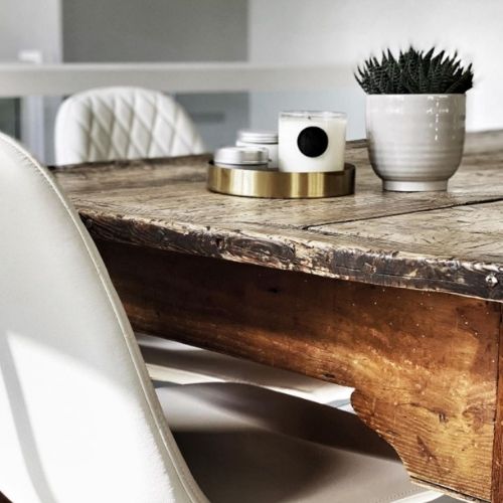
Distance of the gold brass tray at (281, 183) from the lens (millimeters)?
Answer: It's roughly 2032 mm from the lens.
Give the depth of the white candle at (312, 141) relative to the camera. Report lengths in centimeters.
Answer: The white candle at (312, 141) sits about 205.2 cm away.
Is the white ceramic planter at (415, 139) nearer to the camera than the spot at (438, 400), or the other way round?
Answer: It looks like the spot at (438, 400) is nearer.
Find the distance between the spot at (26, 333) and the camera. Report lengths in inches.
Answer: The spot at (26, 333) sits about 64.7 in away.
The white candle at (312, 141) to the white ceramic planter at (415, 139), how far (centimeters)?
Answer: ~12.9 cm
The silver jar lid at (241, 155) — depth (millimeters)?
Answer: About 2085 mm from the camera.
